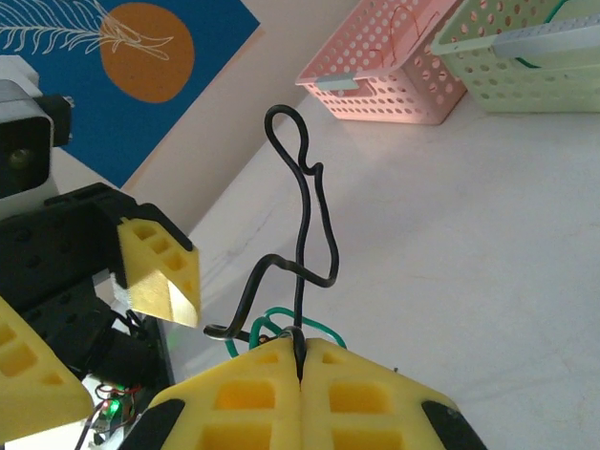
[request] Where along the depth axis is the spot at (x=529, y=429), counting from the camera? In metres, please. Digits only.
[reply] 0.186
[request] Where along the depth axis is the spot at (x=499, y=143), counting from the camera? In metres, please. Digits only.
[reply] 0.308
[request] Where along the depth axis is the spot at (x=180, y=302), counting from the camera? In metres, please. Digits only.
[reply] 0.183
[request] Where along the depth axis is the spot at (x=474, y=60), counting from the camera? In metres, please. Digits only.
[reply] 0.278
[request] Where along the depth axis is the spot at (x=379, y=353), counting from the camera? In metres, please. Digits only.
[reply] 0.269
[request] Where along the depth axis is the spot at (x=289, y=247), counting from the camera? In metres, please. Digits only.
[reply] 0.431
